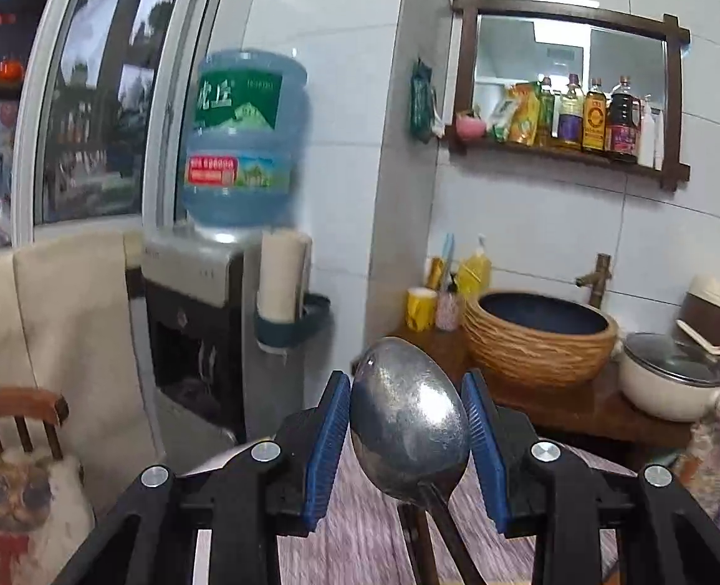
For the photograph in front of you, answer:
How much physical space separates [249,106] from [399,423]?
29.39 inches

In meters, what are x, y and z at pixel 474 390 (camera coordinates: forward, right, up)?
(0.104, 0.032, -0.028)

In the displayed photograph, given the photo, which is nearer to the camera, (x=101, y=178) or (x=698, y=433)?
(x=698, y=433)

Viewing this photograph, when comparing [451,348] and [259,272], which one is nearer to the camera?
[259,272]

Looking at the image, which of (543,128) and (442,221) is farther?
(442,221)

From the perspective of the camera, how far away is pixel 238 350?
75.7 cm

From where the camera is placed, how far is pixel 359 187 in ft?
2.750

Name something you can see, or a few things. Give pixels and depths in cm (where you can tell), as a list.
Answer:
- chair (12,463)
- water dispenser (206,337)
- pot (671,378): 54.3 cm
- woven basin (540,332): 69.1 cm
- metal spoon (409,422): 10.3 cm
- wooden counter (562,406): 67.6 cm

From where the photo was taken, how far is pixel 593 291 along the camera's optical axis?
0.911 metres

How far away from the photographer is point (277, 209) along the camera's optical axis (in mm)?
837

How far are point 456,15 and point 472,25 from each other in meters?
0.077

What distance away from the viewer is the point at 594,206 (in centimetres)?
93.8

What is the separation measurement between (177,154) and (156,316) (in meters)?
0.416

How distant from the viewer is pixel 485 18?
0.952 m

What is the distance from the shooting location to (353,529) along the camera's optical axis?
0.394 metres

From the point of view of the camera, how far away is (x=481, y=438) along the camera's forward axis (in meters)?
0.085

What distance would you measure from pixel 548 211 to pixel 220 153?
0.890 metres

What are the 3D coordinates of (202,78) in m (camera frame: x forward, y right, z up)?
(0.677, -0.350, 0.447)
